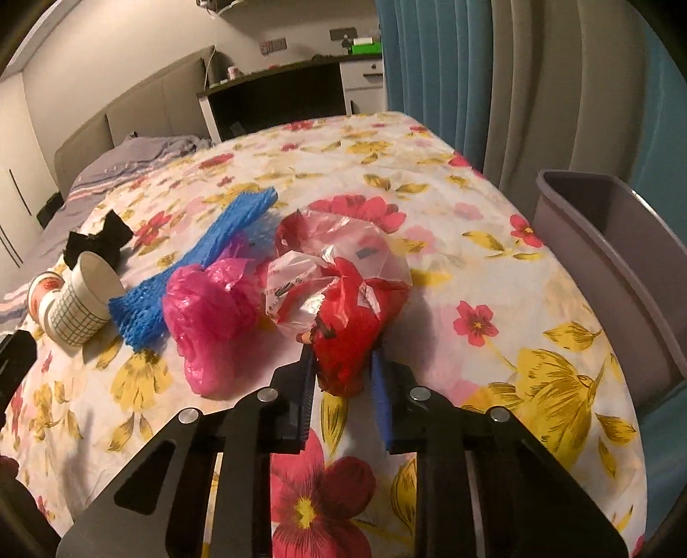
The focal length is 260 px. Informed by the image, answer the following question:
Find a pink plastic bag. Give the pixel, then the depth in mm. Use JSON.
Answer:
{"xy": [206, 317], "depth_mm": 120}

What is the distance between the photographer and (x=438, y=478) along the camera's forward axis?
46mm

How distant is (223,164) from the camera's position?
0.391m

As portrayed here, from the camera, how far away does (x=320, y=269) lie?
125 mm

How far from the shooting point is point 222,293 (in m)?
0.127

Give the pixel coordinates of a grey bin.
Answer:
(609, 256)

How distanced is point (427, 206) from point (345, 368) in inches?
6.87

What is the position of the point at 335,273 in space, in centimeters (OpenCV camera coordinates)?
(-0.3, -0.4, 12.4)

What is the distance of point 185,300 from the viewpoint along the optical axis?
0.382 feet

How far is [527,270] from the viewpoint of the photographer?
0.162 metres

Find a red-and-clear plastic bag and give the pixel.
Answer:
(343, 296)

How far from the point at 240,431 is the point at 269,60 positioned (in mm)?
1956

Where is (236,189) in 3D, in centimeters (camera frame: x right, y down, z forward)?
(-13.3, -11.7, 30.6)

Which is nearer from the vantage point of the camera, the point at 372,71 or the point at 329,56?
the point at 372,71

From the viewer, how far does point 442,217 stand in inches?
8.32

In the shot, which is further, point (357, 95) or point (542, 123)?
point (357, 95)

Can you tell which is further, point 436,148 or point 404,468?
point 436,148

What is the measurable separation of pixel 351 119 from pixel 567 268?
1.544 ft

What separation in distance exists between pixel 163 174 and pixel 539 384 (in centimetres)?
68.4

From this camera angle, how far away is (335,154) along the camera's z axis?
0.333 m
